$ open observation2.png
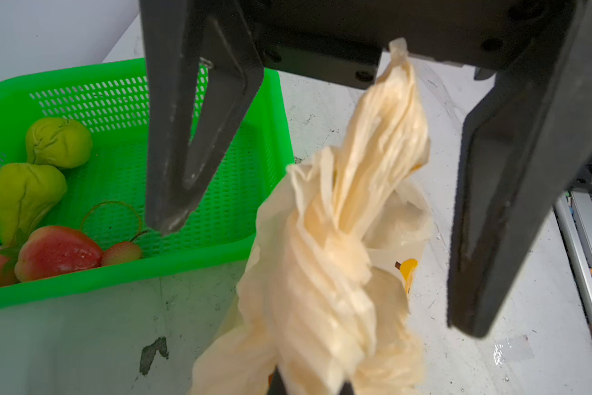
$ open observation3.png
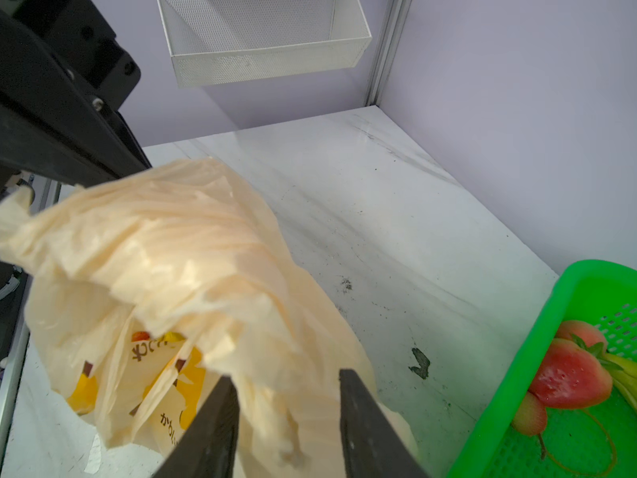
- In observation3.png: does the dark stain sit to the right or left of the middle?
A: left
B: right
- B
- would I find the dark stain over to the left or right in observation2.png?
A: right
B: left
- B
